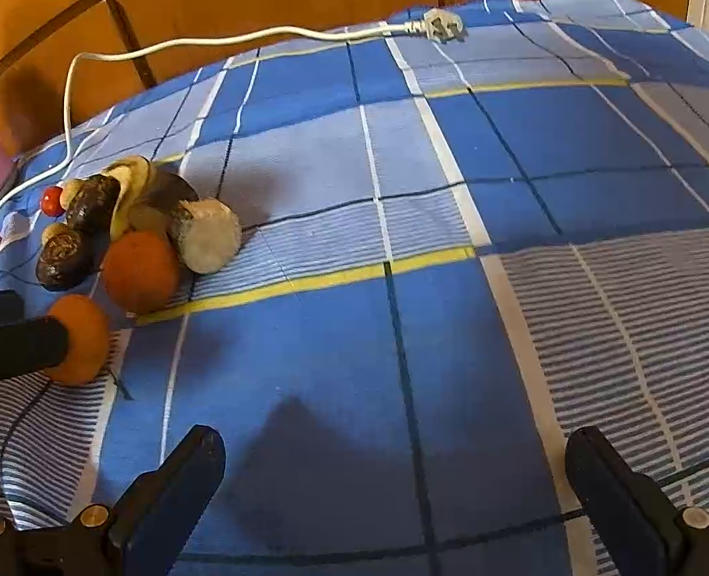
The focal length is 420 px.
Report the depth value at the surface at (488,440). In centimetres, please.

11.5

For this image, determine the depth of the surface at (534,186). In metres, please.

0.186

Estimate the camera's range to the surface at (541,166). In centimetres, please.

19.5

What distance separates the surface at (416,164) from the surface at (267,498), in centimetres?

17.5

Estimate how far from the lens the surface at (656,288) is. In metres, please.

0.135

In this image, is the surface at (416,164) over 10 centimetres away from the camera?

yes

